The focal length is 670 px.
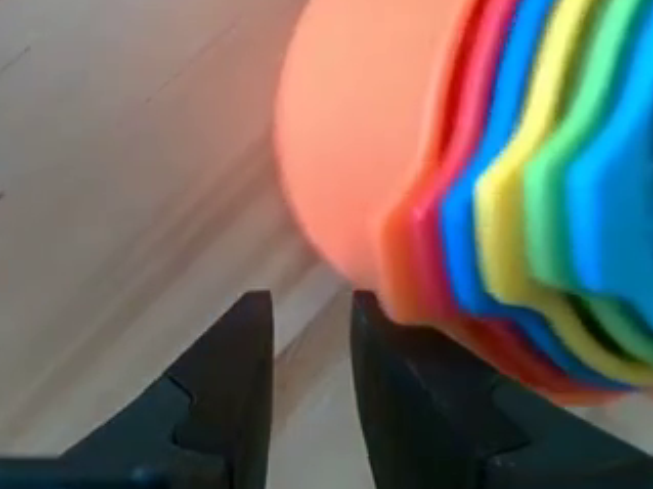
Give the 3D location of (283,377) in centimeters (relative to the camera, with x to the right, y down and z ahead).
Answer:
(-1.0, 2.9, 14.7)

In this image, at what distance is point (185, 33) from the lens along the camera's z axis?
11.6 cm

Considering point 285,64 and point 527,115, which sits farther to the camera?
point 285,64

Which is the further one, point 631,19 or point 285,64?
point 285,64

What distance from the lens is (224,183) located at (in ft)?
0.418

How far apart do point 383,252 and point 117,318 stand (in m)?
0.061

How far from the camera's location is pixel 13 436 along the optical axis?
4.64 inches

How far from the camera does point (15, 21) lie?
10.1cm

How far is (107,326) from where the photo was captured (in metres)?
0.122

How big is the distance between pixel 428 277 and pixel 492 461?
0.094 feet

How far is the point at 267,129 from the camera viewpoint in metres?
0.129

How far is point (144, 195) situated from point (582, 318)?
75 mm

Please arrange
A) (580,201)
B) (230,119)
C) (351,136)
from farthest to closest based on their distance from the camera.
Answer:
(230,119)
(351,136)
(580,201)

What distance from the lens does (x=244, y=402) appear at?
6.8 cm

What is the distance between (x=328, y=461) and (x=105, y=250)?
0.076 m

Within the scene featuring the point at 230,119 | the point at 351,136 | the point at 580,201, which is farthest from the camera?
the point at 230,119

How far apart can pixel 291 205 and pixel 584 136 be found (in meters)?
0.070

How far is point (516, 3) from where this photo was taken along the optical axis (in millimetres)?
80

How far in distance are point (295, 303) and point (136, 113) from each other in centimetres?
5.3

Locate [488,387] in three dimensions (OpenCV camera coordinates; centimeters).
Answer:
(1.7, 1.5, 7.5)

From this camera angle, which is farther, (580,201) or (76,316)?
(76,316)

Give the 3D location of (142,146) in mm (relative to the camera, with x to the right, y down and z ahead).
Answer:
(-34, -18, 117)

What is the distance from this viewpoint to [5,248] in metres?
0.109
